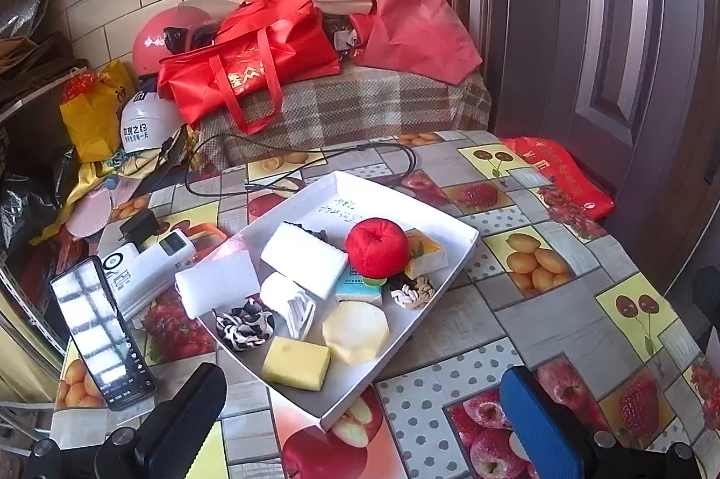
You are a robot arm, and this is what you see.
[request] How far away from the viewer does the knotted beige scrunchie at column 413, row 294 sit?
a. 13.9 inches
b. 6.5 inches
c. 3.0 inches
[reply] a.
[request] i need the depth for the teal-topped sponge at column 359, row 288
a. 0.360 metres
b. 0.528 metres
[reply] a.
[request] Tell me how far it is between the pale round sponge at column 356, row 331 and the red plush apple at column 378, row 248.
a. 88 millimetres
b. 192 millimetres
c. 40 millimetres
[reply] a.
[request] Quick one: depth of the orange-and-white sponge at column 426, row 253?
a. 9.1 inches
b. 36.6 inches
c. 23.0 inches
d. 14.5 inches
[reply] d.
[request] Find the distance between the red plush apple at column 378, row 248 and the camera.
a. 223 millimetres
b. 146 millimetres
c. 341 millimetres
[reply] c.
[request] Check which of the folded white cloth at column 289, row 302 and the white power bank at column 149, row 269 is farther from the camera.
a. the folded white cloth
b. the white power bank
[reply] b.
